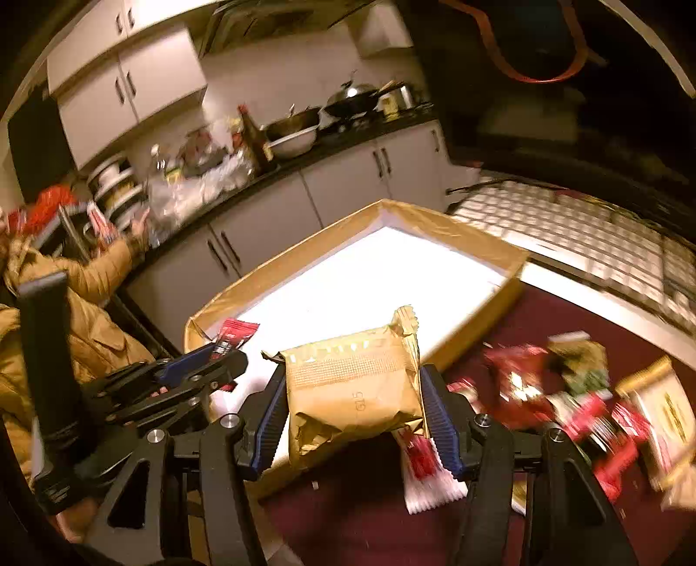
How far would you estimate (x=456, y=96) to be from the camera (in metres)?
0.287

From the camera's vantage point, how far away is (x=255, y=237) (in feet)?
3.029

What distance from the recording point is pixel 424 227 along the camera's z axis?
31.3 cm

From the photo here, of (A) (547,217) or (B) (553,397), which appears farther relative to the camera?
(A) (547,217)

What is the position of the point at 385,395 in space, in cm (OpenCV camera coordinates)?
(1.3, 4.0, 10.6)

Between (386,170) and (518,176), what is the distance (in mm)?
933

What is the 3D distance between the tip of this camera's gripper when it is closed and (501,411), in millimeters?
93

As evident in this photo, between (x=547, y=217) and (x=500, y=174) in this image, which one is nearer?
(x=547, y=217)

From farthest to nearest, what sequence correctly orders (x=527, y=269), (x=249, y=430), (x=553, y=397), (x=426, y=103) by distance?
(x=426, y=103) > (x=527, y=269) > (x=553, y=397) > (x=249, y=430)

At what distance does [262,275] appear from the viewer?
313 millimetres

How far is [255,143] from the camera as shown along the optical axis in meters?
0.787

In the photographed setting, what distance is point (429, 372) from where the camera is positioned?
0.346ft

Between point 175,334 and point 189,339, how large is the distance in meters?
0.778

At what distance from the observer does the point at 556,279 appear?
220mm

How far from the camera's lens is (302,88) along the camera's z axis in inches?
46.78

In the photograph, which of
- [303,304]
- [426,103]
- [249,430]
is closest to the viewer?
[249,430]

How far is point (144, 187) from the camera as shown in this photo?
87.6 cm

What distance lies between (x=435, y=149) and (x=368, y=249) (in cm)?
125.2

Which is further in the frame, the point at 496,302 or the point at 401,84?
the point at 401,84

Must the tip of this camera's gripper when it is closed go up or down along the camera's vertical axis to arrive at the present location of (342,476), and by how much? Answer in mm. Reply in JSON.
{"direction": "down", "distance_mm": 87}

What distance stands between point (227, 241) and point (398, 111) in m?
1.404

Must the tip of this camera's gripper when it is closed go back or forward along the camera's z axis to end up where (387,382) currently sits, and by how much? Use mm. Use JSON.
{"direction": "back", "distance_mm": 20}

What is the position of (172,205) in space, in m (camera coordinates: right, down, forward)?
(-0.636, -0.329, 0.736)

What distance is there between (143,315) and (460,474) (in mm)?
1060

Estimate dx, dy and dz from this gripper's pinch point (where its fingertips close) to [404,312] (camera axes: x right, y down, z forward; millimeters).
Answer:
(25, -30, 8)

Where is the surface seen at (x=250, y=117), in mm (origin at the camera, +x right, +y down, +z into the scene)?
(-370, -647, 739)

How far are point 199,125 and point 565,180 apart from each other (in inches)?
58.27
